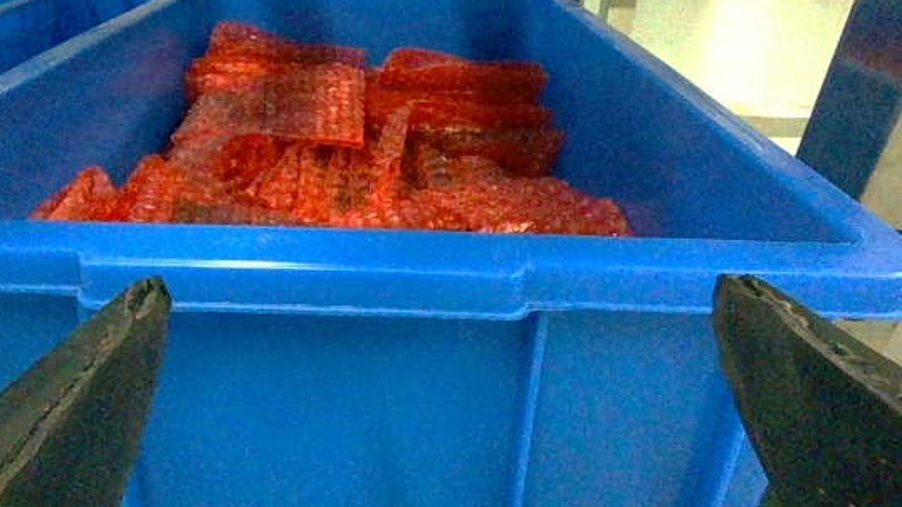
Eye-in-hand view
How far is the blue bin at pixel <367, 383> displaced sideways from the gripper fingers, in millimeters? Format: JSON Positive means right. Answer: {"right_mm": -13}
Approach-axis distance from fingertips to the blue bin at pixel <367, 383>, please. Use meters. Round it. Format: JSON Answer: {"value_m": 0.07}
